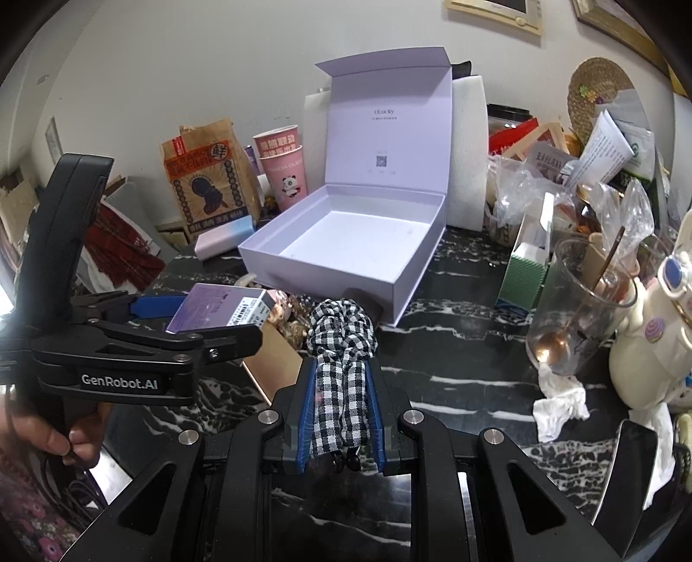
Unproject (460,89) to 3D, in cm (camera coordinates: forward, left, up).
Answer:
(28.2, -17.9, 31.0)

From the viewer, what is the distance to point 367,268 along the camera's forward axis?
13.74 inches

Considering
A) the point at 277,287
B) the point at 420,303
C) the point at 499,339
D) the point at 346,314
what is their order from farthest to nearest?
the point at 277,287
the point at 420,303
the point at 499,339
the point at 346,314

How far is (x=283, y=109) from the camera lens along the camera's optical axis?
59.6 centimetres

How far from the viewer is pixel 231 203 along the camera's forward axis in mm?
473

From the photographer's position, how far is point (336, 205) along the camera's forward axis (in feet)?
1.592

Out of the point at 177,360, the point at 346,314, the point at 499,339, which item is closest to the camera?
the point at 177,360

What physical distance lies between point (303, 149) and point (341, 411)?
50.7cm

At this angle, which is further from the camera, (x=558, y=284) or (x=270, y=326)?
(x=270, y=326)

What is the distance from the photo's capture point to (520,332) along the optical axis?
236 millimetres

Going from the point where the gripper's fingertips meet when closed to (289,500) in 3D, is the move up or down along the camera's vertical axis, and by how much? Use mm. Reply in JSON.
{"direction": "down", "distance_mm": 123}

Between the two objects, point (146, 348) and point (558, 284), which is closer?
point (146, 348)

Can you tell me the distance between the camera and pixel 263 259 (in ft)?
1.056

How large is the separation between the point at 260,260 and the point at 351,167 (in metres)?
0.239

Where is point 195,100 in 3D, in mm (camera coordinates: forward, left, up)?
(608, 482, 643)

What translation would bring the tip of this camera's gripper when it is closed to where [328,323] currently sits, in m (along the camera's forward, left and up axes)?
(0.009, 0.008, 0.022)

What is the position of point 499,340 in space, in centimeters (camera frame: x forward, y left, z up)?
(23.5, -16.1, -4.6)

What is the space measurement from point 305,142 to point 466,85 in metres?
0.319

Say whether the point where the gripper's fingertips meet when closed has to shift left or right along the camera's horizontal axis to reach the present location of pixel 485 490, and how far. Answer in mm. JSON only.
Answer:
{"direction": "right", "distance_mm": 35}

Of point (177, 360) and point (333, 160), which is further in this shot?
point (333, 160)

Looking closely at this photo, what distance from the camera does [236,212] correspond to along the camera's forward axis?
0.488 metres

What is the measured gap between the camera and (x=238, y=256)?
440 mm

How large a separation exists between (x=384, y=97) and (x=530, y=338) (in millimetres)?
414

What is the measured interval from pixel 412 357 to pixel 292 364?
113 mm

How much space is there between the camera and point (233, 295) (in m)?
0.173

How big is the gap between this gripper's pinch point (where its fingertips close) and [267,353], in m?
0.115

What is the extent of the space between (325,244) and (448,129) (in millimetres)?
268
